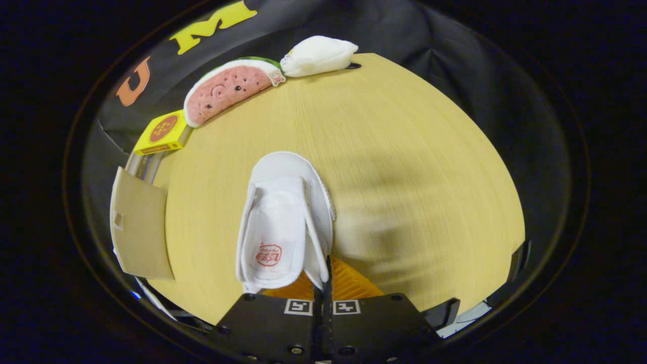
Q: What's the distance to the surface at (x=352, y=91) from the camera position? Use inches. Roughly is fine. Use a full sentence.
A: The surface at (x=352, y=91) lies at roughly 11 inches from the camera.
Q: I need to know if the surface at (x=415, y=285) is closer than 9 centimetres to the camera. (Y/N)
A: N
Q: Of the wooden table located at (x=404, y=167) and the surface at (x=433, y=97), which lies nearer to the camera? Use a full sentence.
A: In this photo, of the wooden table located at (x=404, y=167) and the surface at (x=433, y=97), the one closer to the camera is the wooden table located at (x=404, y=167).
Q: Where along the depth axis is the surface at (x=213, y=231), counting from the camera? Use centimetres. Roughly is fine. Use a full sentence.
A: The distance from the camera to the surface at (x=213, y=231) is 20 centimetres.
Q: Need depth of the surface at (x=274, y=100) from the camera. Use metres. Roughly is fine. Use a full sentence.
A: Along the camera's viewing axis, the surface at (x=274, y=100) is 0.31 metres out.
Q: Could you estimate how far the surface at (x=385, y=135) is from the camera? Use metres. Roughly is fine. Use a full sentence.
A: From where the picture was taken, the surface at (x=385, y=135) is about 0.22 metres away.
